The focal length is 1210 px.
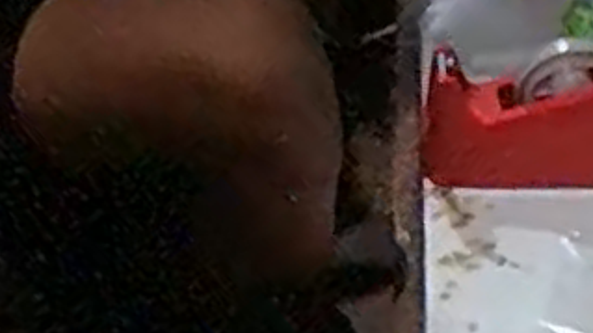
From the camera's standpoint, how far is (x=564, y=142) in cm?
90.9

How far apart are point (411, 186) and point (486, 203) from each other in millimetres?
60

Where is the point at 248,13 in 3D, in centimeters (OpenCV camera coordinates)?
(-2.8, -8.7, 69.6)

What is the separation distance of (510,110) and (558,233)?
0.329 ft

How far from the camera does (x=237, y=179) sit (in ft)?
2.588

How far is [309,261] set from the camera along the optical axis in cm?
85.3

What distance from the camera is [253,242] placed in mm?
829

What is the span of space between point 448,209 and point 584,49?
0.521ft

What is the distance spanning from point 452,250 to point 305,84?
206 millimetres

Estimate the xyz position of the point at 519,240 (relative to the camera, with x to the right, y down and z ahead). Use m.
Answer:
(0.164, 0.055, 0.889)

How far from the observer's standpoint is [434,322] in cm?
84.1

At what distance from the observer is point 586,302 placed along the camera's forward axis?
0.828 meters

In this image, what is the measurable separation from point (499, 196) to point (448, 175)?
0.043 m

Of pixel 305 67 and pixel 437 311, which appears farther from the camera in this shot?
pixel 437 311

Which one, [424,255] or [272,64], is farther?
[424,255]

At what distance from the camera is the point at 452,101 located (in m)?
0.918

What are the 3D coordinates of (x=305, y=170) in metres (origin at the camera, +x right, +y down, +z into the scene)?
(0.006, 0.002, 0.798)

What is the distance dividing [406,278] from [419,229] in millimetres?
46

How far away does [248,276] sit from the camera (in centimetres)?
85.0

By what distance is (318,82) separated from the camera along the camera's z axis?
761 millimetres
